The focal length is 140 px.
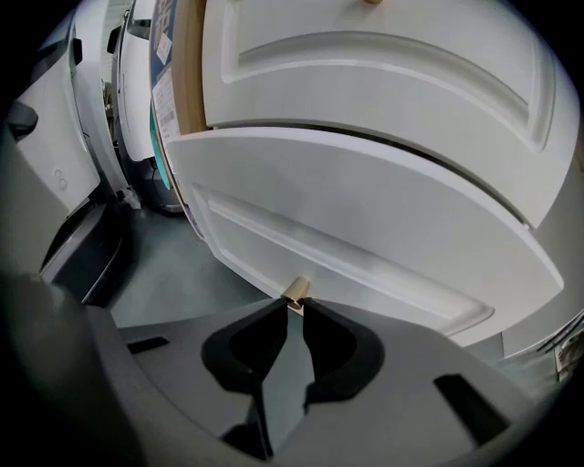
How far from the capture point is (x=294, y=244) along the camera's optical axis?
0.382 ft

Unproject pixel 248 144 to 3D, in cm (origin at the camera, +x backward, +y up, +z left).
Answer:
(-9.2, 6.7, 3.5)

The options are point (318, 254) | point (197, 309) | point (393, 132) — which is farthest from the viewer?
point (197, 309)

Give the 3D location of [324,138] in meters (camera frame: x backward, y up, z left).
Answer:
(-0.066, 0.052, -0.016)

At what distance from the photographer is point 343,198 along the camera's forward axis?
0.279 ft

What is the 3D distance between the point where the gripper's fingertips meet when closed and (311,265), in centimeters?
3.4

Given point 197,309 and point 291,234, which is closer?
point 291,234

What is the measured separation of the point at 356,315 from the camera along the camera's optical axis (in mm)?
74

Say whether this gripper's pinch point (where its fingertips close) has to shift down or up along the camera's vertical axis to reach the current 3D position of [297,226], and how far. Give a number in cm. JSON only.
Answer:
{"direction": "up", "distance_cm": 5.8}

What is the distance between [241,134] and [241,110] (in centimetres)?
5.1

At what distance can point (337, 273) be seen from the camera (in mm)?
108

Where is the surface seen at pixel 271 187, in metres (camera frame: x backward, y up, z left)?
(-0.101, 0.035, 0.018)

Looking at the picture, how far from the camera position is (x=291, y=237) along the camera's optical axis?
0.115m

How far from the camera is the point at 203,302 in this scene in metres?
0.261

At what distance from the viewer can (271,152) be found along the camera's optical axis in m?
0.088

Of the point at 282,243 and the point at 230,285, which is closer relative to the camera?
the point at 282,243

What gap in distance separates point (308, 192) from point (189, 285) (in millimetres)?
369

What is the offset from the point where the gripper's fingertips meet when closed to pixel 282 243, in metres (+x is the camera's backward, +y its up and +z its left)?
(-0.013, 0.043, 0.004)

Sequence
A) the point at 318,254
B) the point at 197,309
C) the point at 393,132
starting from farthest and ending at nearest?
the point at 197,309 > the point at 318,254 > the point at 393,132

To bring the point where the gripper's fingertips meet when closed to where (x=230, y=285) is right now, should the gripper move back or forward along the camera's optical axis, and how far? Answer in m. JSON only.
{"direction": "forward", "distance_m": 0.184}

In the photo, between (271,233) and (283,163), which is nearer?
(283,163)

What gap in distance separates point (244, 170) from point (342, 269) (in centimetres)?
11.4

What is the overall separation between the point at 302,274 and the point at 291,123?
0.439 feet

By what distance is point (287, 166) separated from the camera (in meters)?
0.088

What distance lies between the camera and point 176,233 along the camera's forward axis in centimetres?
38.8

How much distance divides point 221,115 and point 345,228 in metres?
0.182
